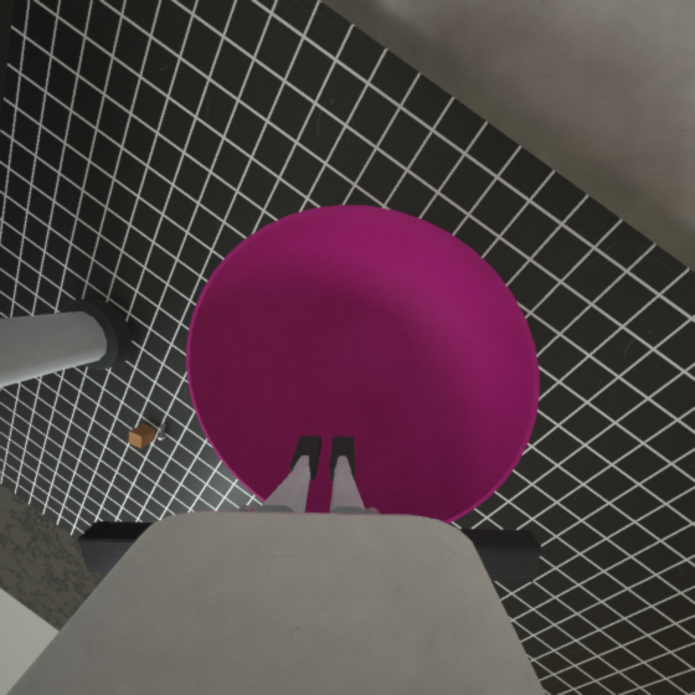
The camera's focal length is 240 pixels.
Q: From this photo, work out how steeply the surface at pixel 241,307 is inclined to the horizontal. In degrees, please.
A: 70°.
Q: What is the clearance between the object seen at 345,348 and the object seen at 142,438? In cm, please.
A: 21.4 cm.
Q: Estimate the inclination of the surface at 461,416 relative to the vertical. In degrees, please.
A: 29°.
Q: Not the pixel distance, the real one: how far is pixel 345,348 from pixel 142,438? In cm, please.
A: 31.1 cm.
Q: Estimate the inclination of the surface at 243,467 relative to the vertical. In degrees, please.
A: 4°.
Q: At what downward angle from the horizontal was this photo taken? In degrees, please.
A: 72°.
